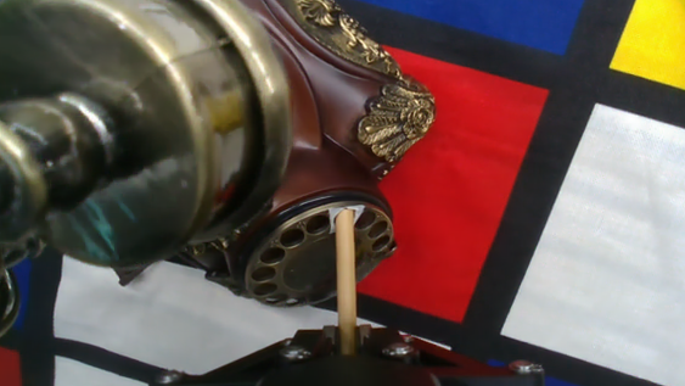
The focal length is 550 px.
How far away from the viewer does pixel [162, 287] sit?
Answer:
41.3 centimetres
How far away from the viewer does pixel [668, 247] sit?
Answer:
33.4 centimetres
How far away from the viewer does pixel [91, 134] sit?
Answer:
8.8 centimetres
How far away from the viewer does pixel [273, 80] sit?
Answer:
10.2 centimetres
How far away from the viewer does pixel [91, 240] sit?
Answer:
10.0 centimetres
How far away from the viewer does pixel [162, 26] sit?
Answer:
8.9 centimetres
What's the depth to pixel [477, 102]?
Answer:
32.5 centimetres
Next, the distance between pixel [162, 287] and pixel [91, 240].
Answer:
33.1 centimetres
